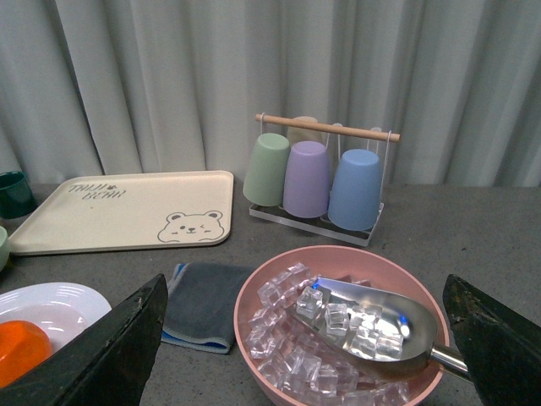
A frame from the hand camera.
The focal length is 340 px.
Is the orange at 17,347 still farther away than 30 cm along the line the tool tip is pointing? Answer: No
Determine if the orange at 17,347 is positioned left of the end effector. Answer: Yes
